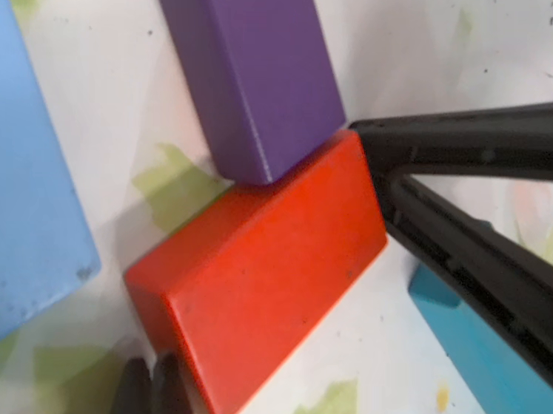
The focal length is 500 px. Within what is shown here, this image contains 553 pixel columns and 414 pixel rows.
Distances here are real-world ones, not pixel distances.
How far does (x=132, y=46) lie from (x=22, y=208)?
1.57 inches

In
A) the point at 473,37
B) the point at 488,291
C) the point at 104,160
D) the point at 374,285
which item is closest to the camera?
the point at 104,160

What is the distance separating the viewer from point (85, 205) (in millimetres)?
90

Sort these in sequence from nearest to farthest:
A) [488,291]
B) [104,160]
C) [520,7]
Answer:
[104,160] → [488,291] → [520,7]

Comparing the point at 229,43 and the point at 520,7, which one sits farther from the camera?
the point at 520,7

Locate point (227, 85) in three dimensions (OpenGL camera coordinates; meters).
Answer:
(-0.010, 0.022, -0.096)

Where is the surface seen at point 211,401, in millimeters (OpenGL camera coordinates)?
(-13, -33, -99)

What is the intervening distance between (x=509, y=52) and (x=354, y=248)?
0.421ft

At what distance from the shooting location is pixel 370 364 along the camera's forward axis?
0.162 meters

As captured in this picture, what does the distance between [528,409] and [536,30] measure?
133 mm

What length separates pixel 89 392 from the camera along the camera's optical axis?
96mm

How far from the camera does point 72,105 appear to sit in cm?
8.5

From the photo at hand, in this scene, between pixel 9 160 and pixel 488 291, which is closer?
pixel 9 160

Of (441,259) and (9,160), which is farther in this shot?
(441,259)

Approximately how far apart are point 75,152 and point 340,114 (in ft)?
0.196

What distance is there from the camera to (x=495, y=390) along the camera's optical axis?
19.8 centimetres

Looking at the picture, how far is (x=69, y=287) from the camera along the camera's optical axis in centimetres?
7.5

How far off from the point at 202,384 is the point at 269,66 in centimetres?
5.8

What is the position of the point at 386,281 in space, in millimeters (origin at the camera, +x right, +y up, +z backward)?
(30, -18, -164)

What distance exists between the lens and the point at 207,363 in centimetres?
9.7

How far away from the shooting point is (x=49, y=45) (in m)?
0.080

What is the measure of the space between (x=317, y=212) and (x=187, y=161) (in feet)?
0.097

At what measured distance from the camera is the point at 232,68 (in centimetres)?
9.4
